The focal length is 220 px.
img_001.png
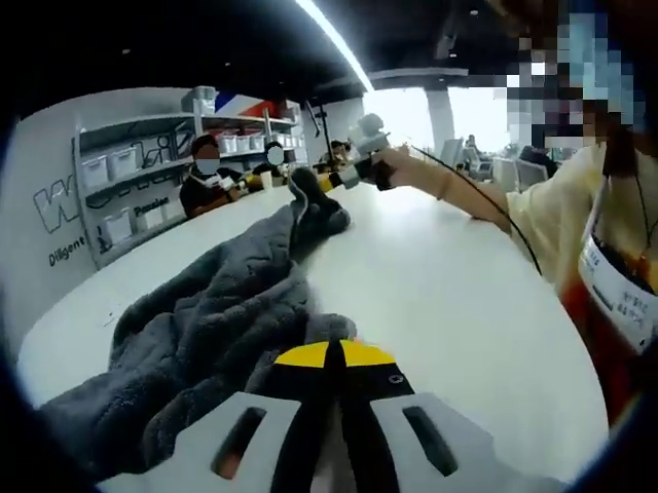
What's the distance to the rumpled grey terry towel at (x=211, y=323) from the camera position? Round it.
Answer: Roughly 12 cm
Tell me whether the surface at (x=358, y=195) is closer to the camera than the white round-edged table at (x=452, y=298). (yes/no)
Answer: No
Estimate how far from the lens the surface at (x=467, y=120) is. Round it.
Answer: Roughly 411 cm
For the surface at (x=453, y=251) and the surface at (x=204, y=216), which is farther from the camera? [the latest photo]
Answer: The surface at (x=204, y=216)
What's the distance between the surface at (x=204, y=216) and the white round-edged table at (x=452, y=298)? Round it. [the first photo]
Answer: Roughly 109 cm
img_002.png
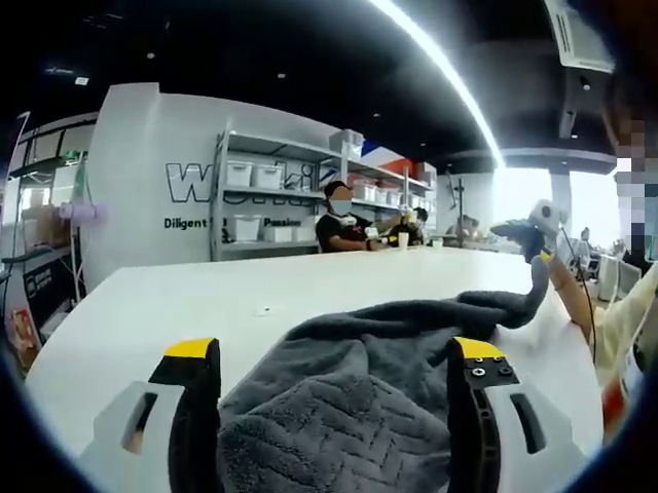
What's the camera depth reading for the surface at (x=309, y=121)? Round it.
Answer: Roughly 298 cm
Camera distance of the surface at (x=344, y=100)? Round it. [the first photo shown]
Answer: Roughly 524 cm
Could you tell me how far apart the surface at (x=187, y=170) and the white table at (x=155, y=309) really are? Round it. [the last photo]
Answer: Roughly 234 cm
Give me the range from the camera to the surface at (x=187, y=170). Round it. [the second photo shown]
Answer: Roughly 199 cm
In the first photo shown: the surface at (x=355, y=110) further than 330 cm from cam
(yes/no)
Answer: Yes
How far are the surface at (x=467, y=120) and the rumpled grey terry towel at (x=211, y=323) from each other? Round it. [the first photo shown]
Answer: Roughly 625 cm
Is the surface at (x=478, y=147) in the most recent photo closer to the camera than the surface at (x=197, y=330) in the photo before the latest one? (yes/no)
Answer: No
